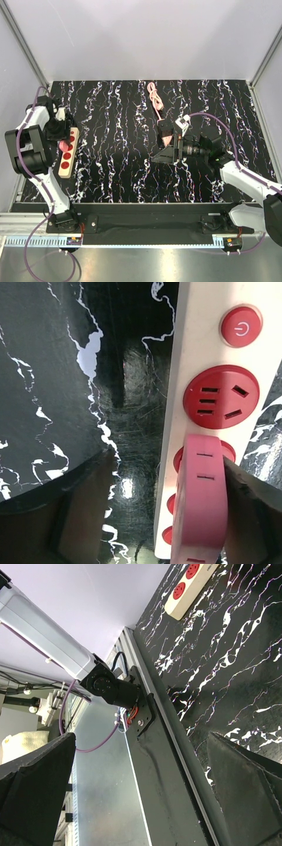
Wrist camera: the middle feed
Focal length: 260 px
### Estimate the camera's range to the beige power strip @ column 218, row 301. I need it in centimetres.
9.3 cm

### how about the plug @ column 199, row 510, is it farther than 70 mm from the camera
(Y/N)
Y

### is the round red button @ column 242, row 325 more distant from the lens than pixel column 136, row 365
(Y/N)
N

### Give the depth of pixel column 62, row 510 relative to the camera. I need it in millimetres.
82 mm

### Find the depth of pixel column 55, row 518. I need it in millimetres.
77 mm

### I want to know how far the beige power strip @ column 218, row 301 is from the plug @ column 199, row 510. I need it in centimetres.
7.7 cm

